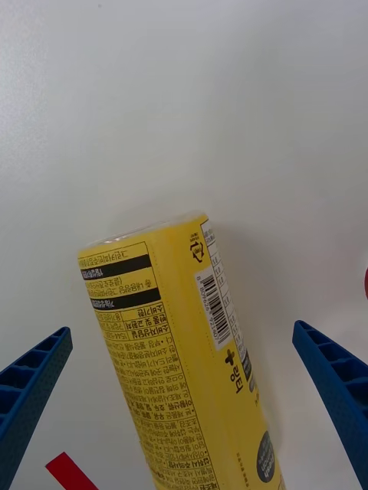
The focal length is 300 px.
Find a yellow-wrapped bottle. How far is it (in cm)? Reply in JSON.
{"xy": [184, 360], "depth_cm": 11.7}
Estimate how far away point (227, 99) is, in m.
0.16
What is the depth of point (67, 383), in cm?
19.2
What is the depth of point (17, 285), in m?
0.19
